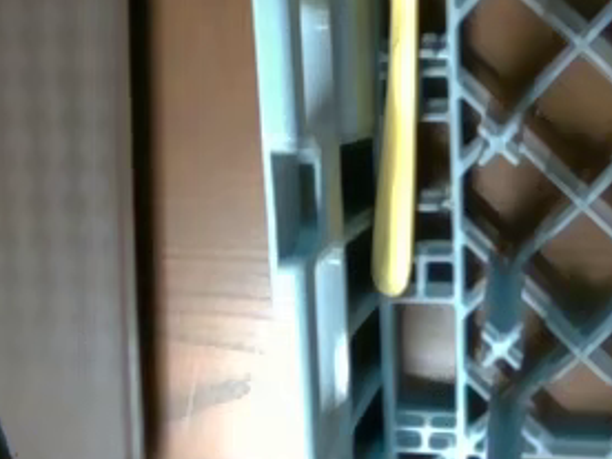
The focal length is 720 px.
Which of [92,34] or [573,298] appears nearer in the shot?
[573,298]

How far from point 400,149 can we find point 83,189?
14.6 centimetres

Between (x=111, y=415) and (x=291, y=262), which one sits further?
(x=111, y=415)

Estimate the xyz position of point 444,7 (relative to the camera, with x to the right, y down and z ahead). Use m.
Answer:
(0.049, -0.077, 0.246)

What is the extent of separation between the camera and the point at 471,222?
10.29 inches

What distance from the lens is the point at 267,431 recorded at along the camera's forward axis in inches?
12.34

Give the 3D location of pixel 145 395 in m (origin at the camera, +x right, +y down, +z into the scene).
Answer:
(-0.071, 0.074, 0.327)

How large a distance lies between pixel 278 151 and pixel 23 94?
0.176 m

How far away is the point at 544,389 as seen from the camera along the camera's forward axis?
27.3cm

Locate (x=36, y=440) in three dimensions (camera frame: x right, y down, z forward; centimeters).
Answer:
(-12.4, 9.7, 34.3)

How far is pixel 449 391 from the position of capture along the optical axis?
28.4 centimetres

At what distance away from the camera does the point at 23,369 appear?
338mm

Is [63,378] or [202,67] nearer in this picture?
[202,67]

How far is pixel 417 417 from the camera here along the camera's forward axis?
0.915ft

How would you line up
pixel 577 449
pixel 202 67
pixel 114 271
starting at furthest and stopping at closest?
pixel 114 271 > pixel 202 67 > pixel 577 449

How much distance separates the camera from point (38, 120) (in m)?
0.312

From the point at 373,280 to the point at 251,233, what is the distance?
0.067m

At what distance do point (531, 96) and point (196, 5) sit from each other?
136 mm

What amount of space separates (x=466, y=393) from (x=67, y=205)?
0.604 feet

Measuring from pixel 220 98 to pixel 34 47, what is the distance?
8.5 cm

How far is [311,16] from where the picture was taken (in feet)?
0.615

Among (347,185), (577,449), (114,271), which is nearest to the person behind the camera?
(347,185)

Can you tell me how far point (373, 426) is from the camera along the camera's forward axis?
275 mm
